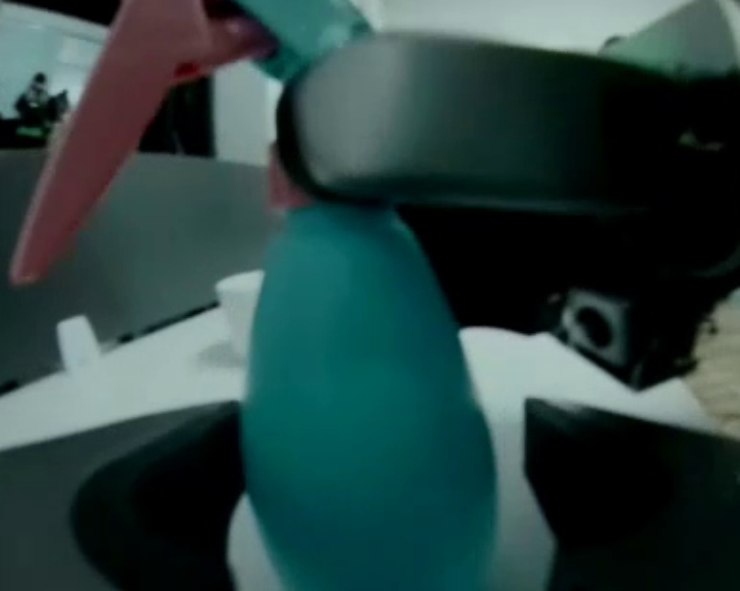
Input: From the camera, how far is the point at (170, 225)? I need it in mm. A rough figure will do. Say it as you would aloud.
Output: three hundred sixty-two millimetres
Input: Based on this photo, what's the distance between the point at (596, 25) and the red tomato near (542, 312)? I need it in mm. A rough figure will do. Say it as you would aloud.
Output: not in view
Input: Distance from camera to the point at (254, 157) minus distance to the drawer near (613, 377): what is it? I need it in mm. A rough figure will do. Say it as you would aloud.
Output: no drawer visible
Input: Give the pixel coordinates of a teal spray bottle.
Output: (367, 401)
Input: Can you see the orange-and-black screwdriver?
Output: no
